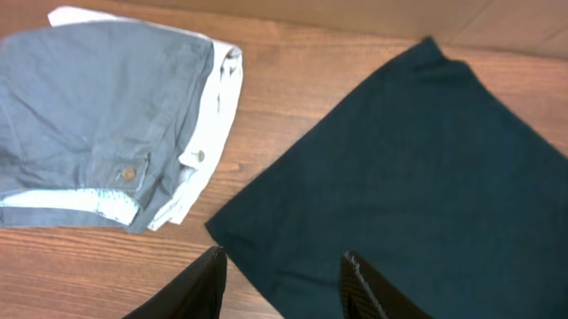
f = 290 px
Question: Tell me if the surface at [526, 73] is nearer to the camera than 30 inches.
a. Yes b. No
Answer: a

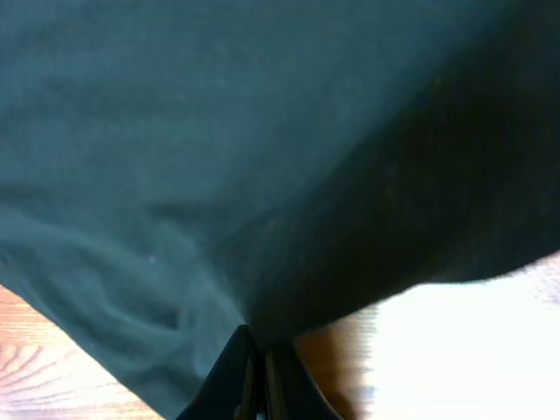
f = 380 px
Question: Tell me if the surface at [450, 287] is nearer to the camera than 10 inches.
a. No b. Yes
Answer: b

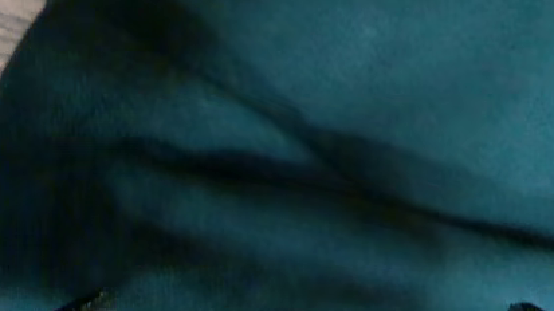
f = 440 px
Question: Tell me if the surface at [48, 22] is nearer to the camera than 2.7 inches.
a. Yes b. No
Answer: b

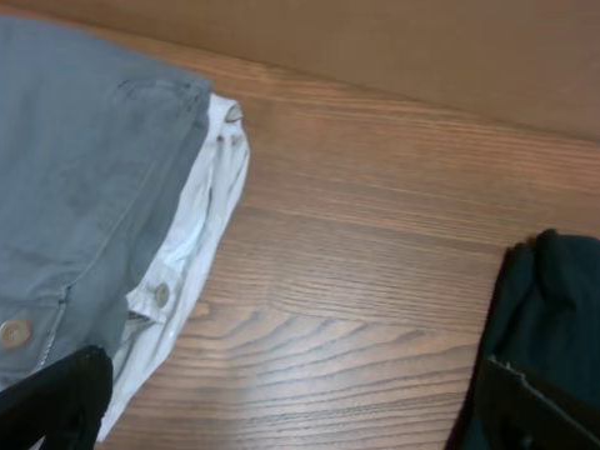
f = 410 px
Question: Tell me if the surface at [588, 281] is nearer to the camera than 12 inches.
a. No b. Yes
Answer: a

